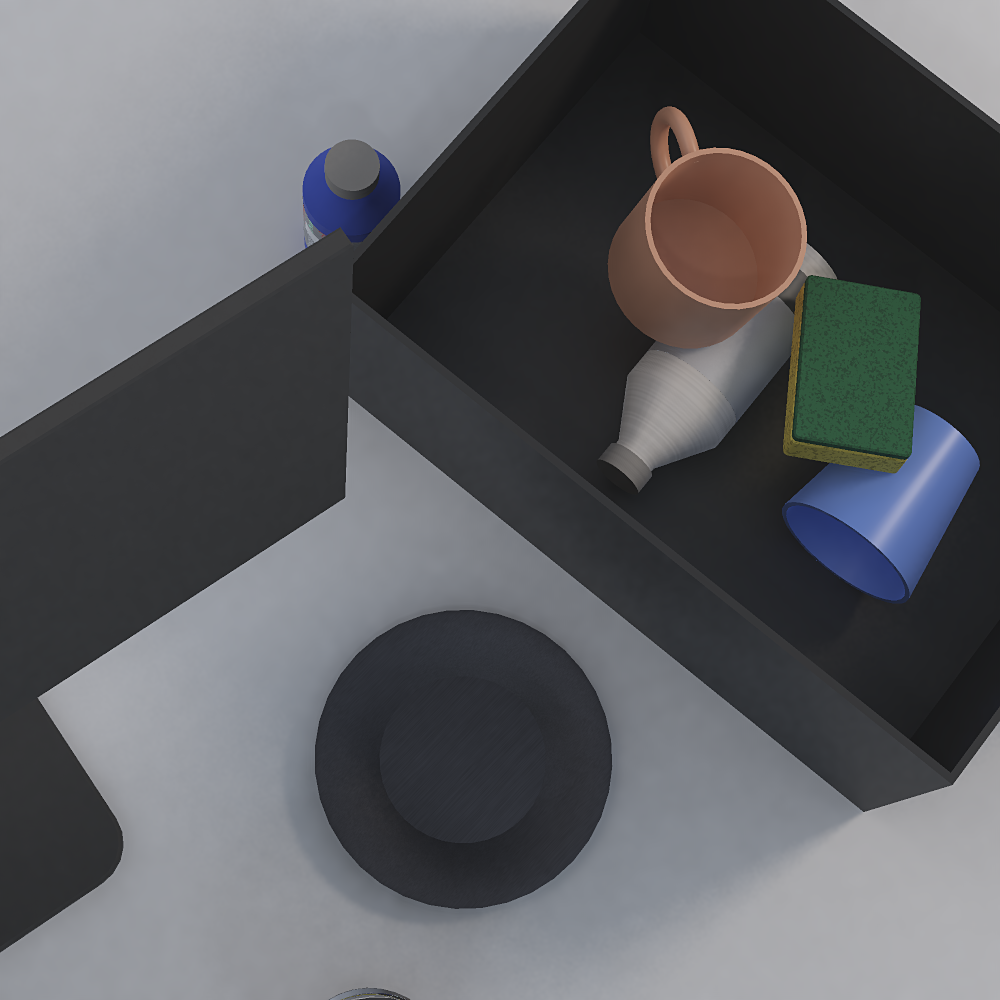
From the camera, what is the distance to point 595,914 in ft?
3.71

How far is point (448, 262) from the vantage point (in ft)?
3.97

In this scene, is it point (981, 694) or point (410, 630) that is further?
point (410, 630)

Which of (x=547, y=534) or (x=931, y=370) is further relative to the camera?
(x=931, y=370)

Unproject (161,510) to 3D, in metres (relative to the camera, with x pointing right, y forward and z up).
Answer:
(-0.138, 0.826, -0.004)

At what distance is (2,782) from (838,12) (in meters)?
0.62

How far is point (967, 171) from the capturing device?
1.13m

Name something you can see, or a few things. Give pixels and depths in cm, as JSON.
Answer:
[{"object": "plate", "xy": [463, 759], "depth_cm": 114.1}, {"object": "cup", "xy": [885, 511], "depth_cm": 110.7}]

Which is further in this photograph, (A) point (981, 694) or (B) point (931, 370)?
(B) point (931, 370)

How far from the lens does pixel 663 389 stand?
3.728ft

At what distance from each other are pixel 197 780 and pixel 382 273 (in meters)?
0.30

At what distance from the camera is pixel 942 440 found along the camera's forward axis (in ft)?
3.70

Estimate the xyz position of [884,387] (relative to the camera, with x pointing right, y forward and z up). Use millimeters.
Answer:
(211, 1106, 62)

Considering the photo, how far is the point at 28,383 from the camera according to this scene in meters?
1.17

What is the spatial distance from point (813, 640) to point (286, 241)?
391 mm

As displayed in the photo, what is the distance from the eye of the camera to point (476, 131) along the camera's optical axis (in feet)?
3.47

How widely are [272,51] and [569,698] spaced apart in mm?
435

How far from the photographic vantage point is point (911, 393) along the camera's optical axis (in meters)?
1.11
